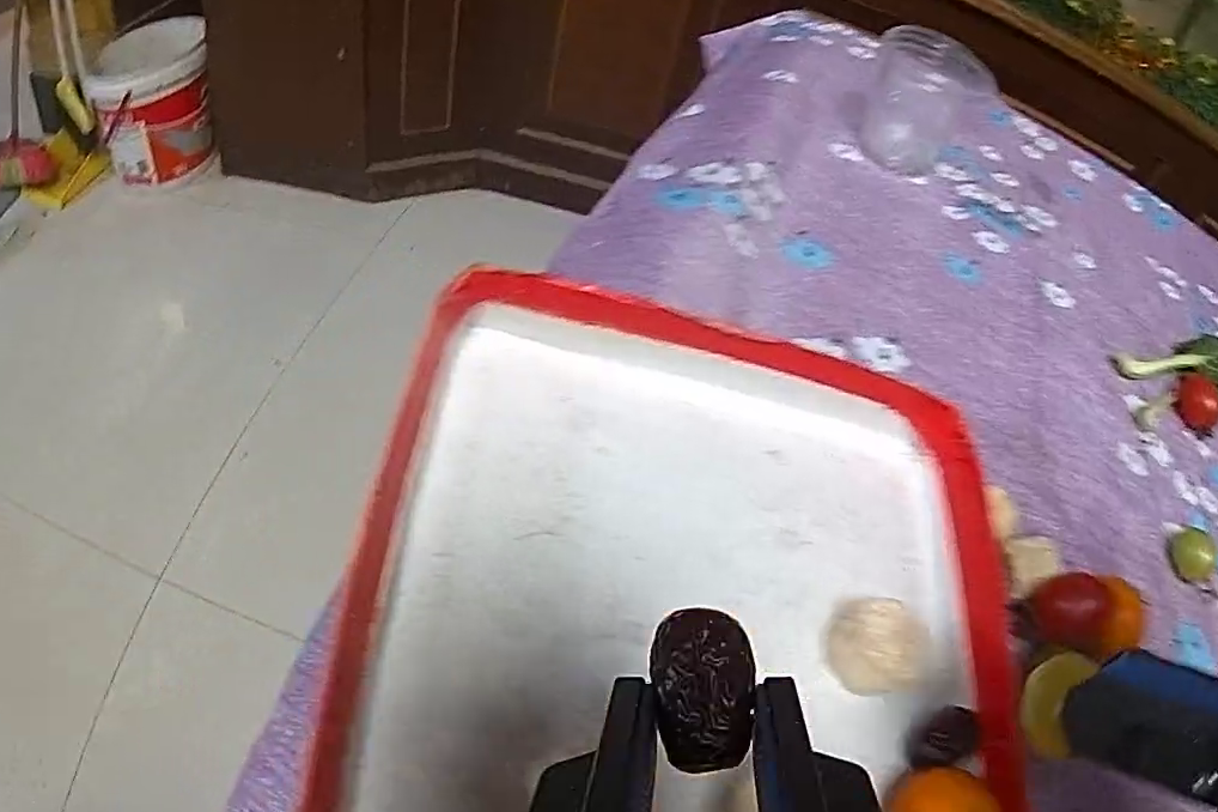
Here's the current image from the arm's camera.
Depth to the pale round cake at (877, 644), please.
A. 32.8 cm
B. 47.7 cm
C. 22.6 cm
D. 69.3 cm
C.
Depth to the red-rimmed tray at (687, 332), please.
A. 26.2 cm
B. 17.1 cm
A.
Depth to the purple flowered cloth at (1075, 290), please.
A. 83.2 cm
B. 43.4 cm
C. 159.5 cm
B.
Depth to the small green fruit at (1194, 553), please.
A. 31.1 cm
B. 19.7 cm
A.
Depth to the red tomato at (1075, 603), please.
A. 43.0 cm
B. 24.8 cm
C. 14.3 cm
B.
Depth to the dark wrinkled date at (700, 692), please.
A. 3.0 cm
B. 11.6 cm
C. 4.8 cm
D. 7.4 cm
B.
